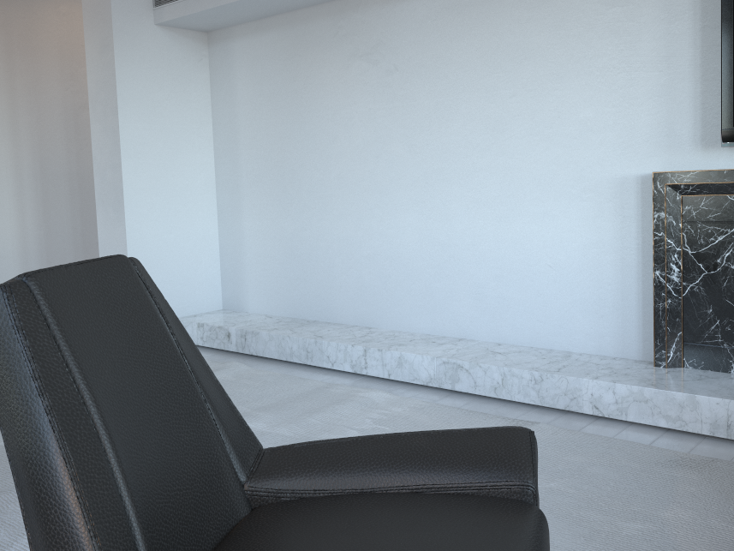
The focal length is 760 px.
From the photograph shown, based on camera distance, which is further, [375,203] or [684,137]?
[375,203]

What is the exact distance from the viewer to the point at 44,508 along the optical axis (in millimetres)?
989

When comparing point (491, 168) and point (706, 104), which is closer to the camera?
point (706, 104)

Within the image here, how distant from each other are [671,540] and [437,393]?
4.79ft

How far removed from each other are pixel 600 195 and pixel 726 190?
0.50m

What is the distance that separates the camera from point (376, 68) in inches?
151

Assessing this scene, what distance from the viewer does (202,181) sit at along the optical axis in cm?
467

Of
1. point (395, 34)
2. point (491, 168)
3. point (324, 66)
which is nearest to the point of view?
point (491, 168)

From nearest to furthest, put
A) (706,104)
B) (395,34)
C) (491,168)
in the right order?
(706,104) < (491,168) < (395,34)

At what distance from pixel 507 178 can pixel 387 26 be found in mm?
1020

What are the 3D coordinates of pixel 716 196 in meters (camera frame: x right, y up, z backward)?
(1.31, 0.30, -2.85)

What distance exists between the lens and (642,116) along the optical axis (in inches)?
119

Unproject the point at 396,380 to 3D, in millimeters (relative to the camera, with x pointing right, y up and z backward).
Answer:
(135, -489, -3558)

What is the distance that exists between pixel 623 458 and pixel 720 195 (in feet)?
3.51

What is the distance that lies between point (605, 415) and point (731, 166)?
1.04 metres

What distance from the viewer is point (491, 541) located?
3.92 ft

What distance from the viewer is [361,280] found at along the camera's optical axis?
160 inches

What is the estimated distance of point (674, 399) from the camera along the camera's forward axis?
8.85 feet

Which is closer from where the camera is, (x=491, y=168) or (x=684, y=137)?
(x=684, y=137)

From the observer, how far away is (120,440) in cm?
110

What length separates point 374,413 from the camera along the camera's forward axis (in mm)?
3051

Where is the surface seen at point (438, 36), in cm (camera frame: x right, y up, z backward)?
(34, 114, -358)

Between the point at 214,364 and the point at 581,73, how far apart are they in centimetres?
230
